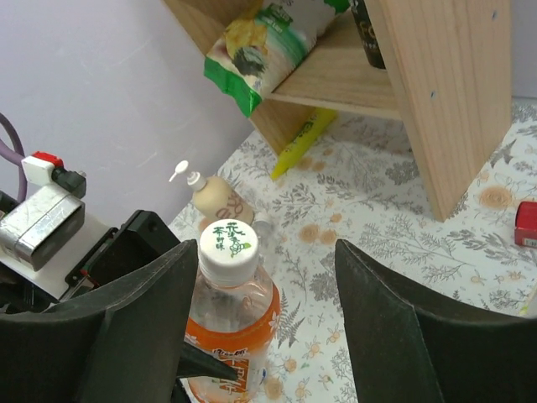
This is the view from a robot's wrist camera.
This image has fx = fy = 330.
Would a gripper nudging the red box located at (x=523, y=231) straight to the image's closest side edge push it left or right?
Options: left | right

right

Sliding the camera sideways to centre the red box located at (x=523, y=231), which way should it move, right or left?
Options: left | right

right

